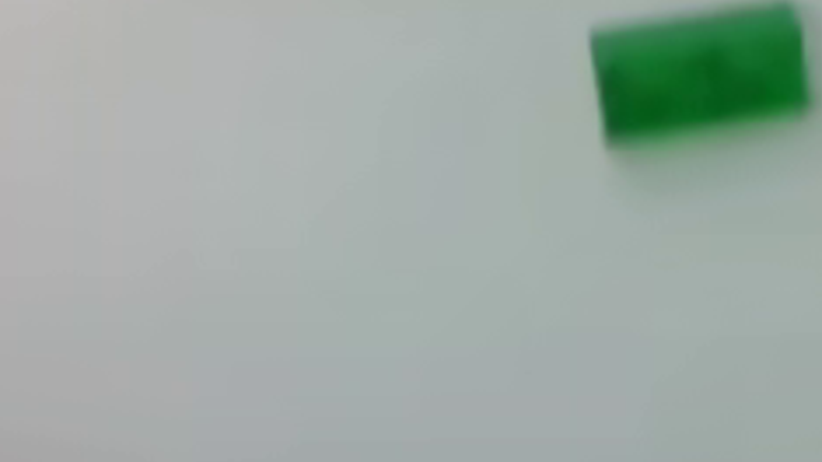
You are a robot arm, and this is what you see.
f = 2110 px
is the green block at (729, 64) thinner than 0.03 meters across yes
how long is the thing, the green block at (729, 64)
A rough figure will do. around 3 centimeters
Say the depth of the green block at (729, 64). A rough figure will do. around 31 centimeters
